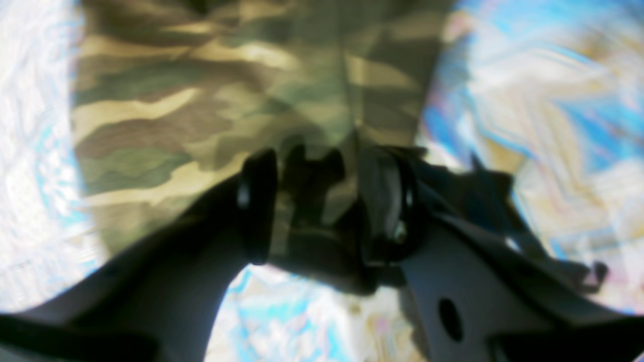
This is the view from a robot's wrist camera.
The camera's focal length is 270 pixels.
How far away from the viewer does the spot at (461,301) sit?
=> 68 mm, roughly.
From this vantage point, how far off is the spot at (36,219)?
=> About 282 mm.
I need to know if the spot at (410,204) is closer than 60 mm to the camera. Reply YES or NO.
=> NO
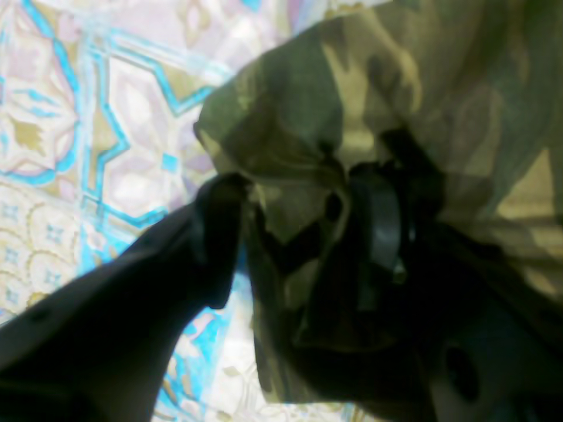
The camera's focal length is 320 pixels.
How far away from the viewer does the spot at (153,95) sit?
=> 133 mm, roughly.
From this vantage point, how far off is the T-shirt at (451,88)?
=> About 89 mm.
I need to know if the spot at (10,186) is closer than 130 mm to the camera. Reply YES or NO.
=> NO
